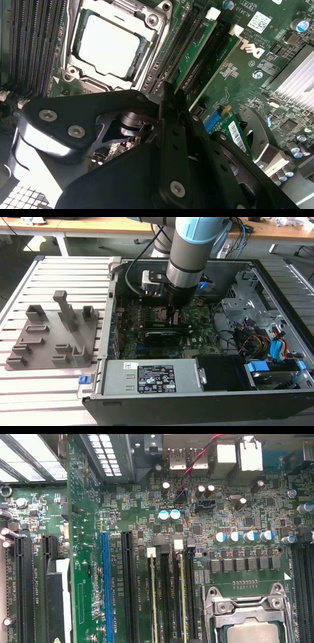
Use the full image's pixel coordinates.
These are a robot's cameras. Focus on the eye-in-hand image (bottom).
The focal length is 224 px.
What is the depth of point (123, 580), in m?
0.180
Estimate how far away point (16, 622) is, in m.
0.170
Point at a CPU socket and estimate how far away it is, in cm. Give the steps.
Location: (253, 634)
Opposite edges: (203, 635), (292, 631)
Size in pixels = √((292 - 203)² + (635 - 631)²) = 89 px
Real size ≈ 7.6 cm
Distance from the camera = focal length · real size / size in pixels = 224 · 7.6 / 89 = 19.1 cm
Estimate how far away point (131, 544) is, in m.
0.178
